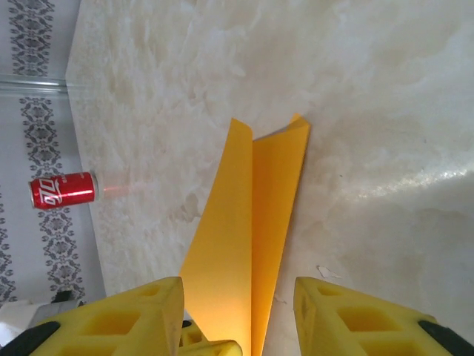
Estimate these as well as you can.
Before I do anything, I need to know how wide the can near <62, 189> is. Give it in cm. 6.2 cm
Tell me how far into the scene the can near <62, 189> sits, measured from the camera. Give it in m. 0.562 m
